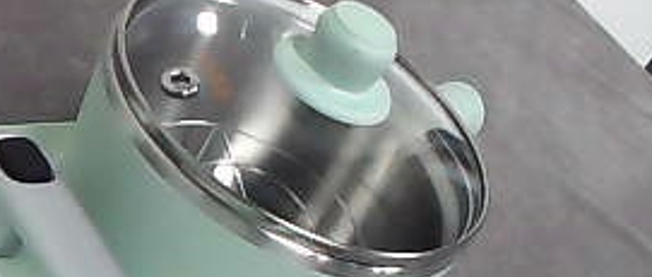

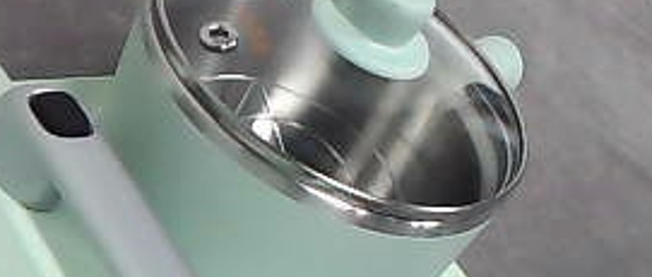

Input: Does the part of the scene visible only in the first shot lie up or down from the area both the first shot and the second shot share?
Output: up
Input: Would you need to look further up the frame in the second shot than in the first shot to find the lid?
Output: yes
